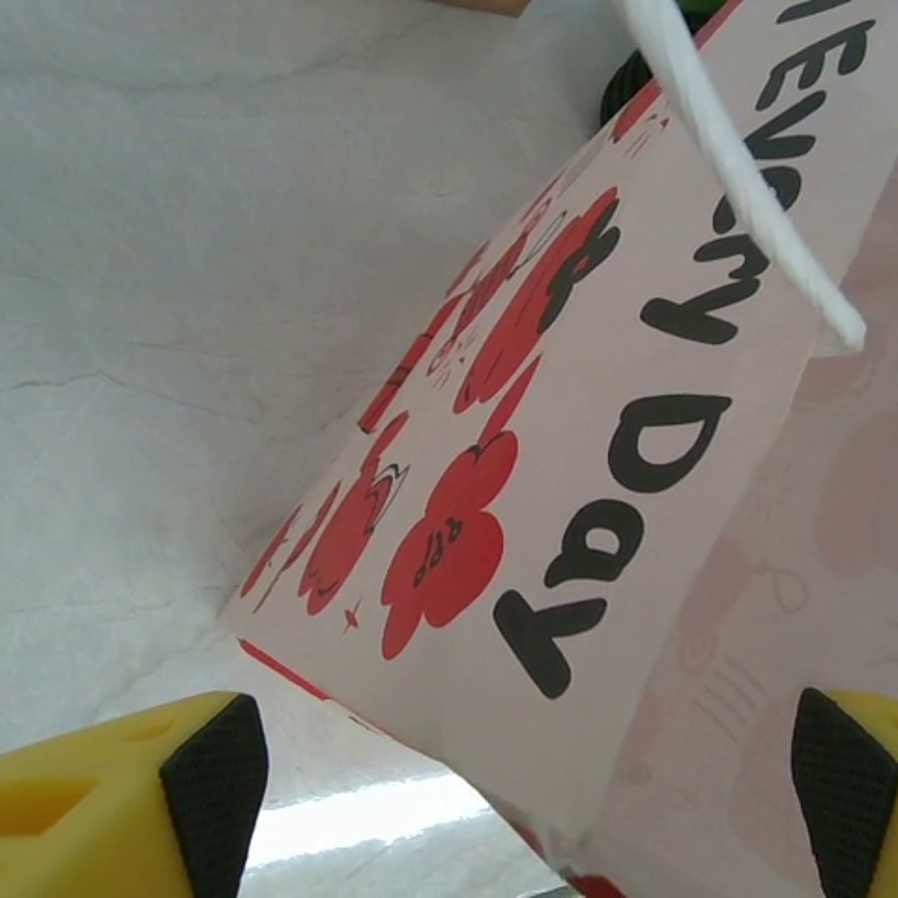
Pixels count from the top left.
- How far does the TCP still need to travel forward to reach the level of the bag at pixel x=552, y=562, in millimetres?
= 10
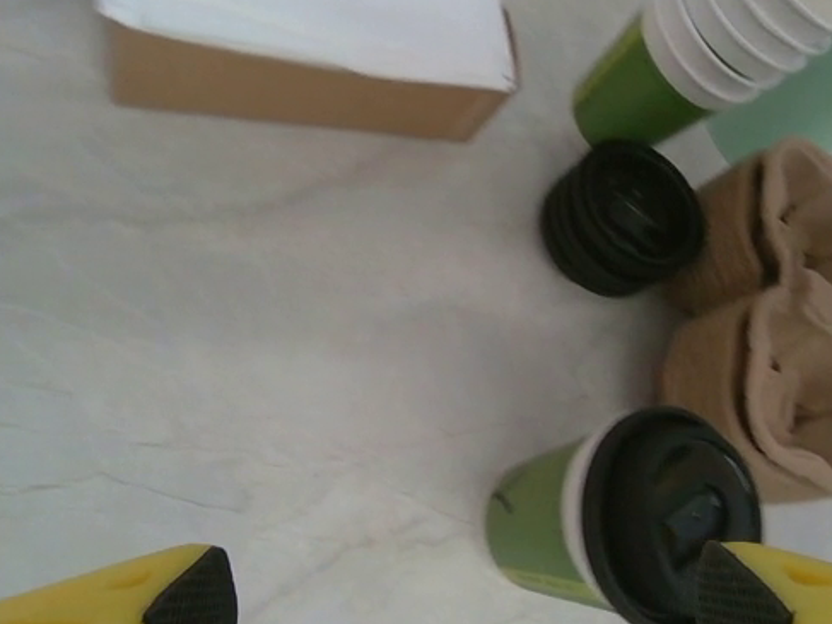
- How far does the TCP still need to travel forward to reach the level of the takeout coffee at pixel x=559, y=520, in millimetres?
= 139
